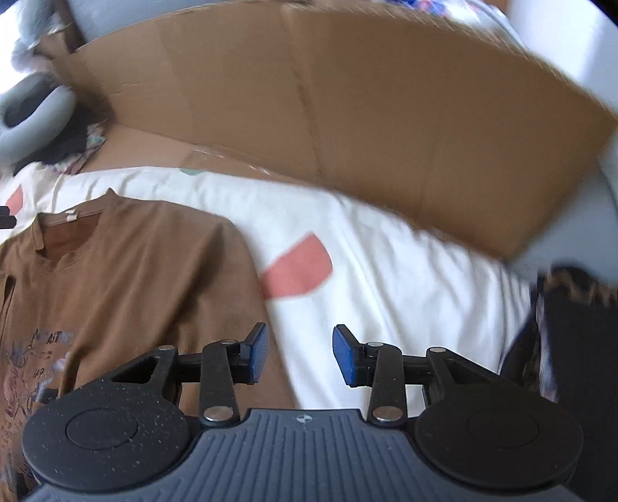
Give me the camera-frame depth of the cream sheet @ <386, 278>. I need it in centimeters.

24.0 centimeters

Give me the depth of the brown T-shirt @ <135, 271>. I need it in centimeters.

27.6 centimeters

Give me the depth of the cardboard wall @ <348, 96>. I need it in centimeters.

20.1 centimeters

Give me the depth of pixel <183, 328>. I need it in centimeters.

23.7 centimeters

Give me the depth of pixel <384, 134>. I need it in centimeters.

21.5 centimeters

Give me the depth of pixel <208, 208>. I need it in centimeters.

31.5 centimeters

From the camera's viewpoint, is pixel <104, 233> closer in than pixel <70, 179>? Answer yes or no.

yes

